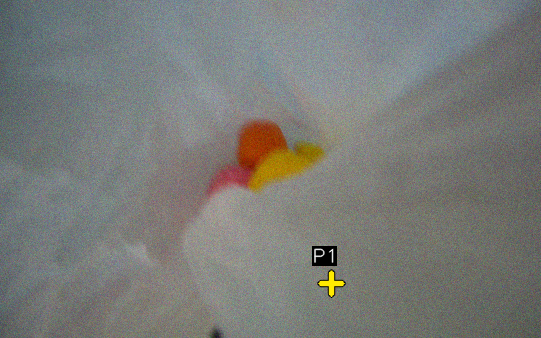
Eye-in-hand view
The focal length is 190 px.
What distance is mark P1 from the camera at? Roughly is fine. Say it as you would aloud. Eleven centimetres.
